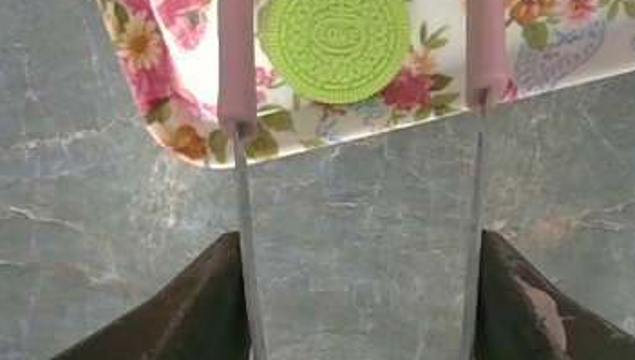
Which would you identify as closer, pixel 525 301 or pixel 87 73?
pixel 525 301

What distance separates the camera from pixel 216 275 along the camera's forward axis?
0.118m

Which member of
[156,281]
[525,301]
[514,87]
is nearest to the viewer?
[525,301]

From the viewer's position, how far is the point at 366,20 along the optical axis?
23.2cm

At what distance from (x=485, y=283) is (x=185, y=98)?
15.0cm

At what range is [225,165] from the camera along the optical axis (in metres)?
0.244

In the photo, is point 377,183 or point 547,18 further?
point 377,183

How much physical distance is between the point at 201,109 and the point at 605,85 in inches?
5.17

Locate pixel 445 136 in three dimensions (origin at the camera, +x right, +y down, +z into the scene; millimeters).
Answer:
(43, -15, 258)

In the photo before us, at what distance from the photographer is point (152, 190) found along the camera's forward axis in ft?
0.879

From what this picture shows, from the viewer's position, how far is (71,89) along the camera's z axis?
25.4cm

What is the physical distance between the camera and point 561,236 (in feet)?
0.892

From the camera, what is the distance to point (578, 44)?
0.238 metres

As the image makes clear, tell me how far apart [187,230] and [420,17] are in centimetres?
10.8

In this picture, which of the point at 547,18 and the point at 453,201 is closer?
the point at 547,18

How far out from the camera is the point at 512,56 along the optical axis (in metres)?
0.241

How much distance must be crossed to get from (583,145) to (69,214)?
175 millimetres

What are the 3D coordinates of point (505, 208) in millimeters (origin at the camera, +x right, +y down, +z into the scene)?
(65, 10, 268)

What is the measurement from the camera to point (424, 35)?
0.792 ft

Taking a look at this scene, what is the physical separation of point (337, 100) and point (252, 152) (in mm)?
31

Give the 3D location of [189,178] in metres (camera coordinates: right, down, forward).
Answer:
(-0.043, -0.001, 0.266)

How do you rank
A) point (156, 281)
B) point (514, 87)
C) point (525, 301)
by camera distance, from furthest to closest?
point (156, 281), point (514, 87), point (525, 301)

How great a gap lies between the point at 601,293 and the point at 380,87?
11.7cm
